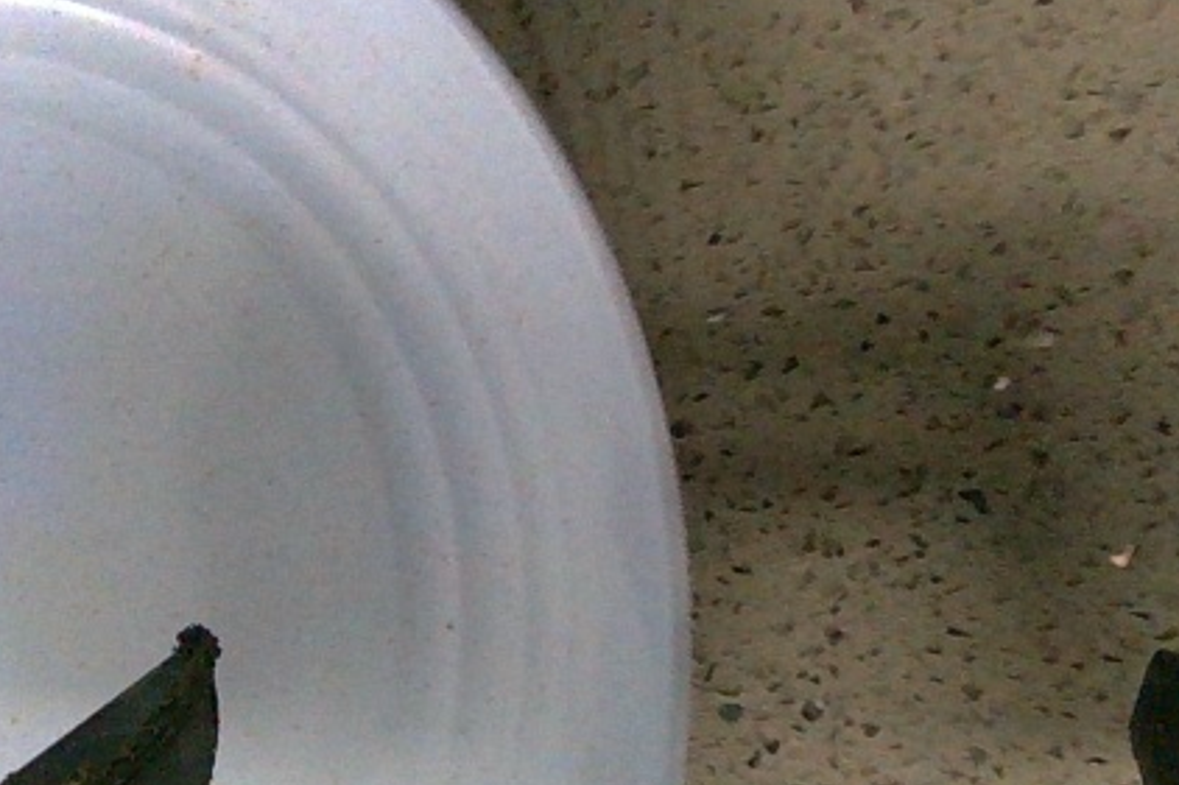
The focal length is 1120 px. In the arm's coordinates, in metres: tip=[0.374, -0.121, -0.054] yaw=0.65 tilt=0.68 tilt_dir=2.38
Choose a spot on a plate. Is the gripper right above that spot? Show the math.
Plate: at (146, 283)
Where the gripper would land: (667, 670)
Error right in the picture ≈ -0.068 m
Error up in the picture ≈ 0.046 m
Picture right, in the arm's axes = (cos(yaw), sin(yaw)) = (cos(0.65), sin(0.65)) = (0.796, 0.605)
Picture up, in the arm's axes = (-sin(yaw), cos(yaw)) = (-0.605, 0.796)
Move = error right * picture right + error up * picture up = -0.068 * (0.796, 0.605) + 0.046 * (-0.605, 0.796) = (-0.082, -0.005) m
Target = tip + move = (0.374, -0.121) + (-0.082, -0.005) = (0.292, -0.126) m
Length of the move = sqrt((-0.082)^2 + (-0.005)^2) = 0.082 m
Lined up (within 0.02 m)? 0.082 >= 0.02, so no
